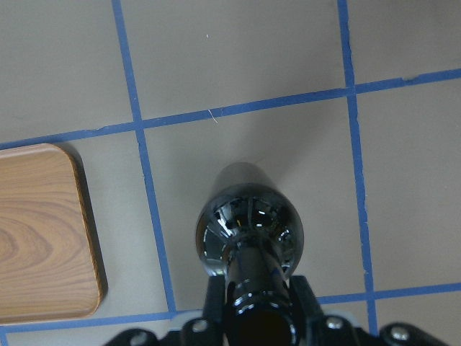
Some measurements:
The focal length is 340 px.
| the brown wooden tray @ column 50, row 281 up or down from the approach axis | down |
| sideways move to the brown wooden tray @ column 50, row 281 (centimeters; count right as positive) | -24.6 |
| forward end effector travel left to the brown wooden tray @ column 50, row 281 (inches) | 10.1 |
